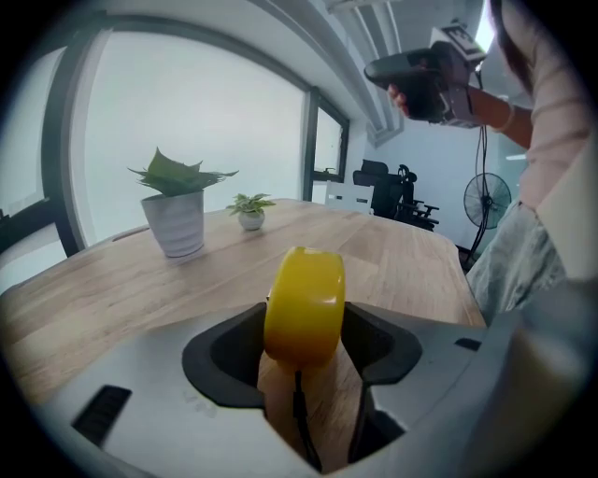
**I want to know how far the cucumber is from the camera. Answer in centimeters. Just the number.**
Not in this picture.

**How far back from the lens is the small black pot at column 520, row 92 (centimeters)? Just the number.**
Not in the image.

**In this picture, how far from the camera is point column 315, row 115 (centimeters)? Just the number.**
107.0

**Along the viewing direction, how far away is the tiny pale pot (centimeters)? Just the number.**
28.3

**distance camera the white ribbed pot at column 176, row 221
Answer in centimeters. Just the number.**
16.0

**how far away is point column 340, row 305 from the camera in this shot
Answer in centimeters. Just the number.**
6.5

